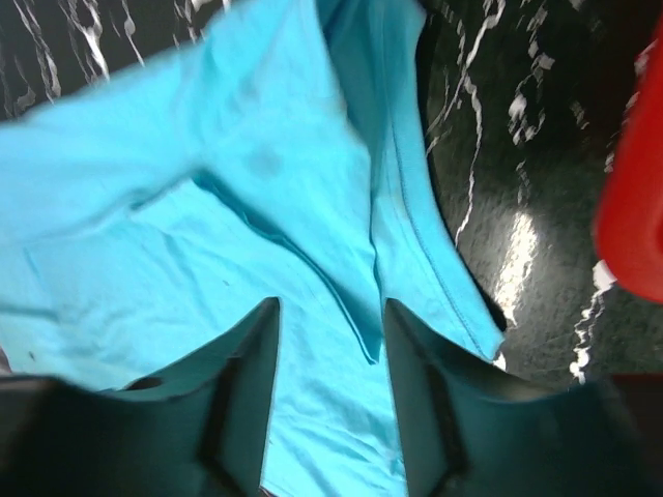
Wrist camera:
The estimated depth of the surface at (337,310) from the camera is 26 centimetres.
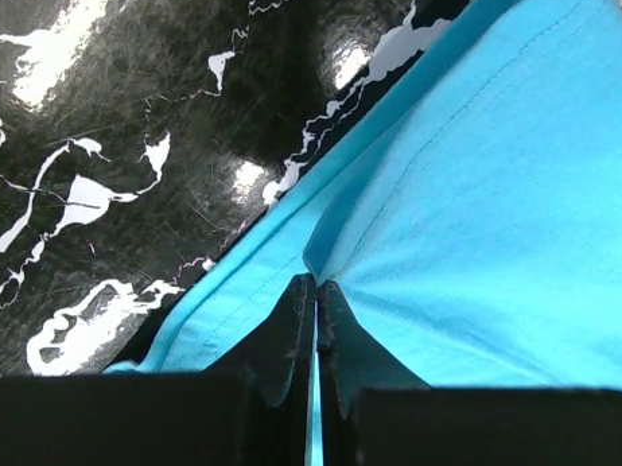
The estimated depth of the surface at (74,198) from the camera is 17 centimetres.
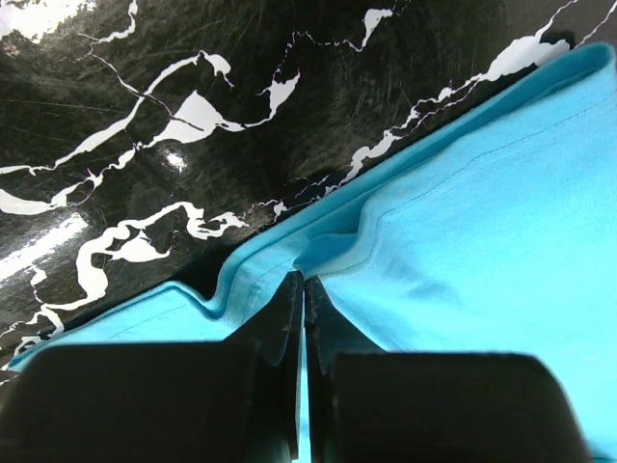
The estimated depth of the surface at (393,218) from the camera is 15 centimetres.
